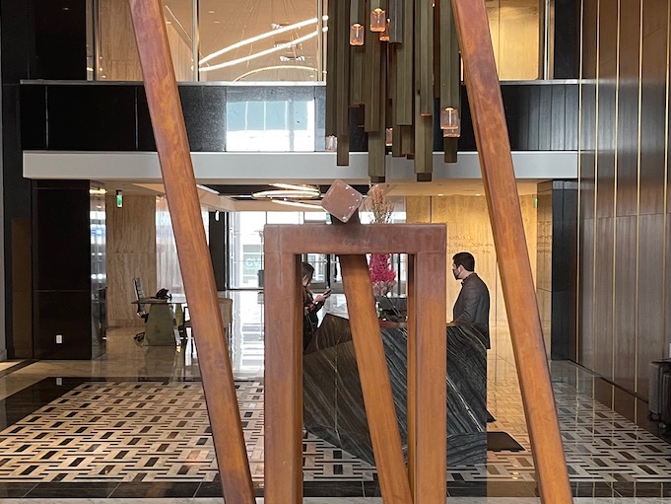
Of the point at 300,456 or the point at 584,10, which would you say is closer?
the point at 300,456

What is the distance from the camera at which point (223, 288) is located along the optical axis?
65.5ft

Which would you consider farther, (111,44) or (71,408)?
(111,44)

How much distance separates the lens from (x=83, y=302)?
10561 millimetres

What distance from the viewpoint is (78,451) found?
5.80 meters

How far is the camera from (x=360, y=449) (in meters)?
5.56

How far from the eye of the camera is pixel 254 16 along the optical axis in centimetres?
1022

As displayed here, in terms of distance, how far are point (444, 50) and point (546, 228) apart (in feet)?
20.3

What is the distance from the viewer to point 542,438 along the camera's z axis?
86.6 inches

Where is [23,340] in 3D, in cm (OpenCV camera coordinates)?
(-337, 96, 1047)

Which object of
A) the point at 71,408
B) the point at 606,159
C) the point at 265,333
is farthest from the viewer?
the point at 606,159

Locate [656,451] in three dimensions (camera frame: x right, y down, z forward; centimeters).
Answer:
(194, 121, 587)

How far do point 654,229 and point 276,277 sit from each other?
574 centimetres

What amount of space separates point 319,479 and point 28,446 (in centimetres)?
200

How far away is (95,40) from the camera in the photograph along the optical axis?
1026 cm

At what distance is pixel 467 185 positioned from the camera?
11.5 meters

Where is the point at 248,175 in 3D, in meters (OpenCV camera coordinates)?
(-0.87, -0.76, 9.86)

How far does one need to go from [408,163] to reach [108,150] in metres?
3.02

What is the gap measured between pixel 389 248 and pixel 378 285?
476 cm

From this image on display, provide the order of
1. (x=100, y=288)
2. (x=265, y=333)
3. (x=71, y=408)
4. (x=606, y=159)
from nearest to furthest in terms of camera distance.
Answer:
(x=265, y=333) → (x=71, y=408) → (x=606, y=159) → (x=100, y=288)

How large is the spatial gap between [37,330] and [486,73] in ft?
29.9

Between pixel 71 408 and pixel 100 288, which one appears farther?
pixel 100 288

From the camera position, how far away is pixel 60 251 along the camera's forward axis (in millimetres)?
10513
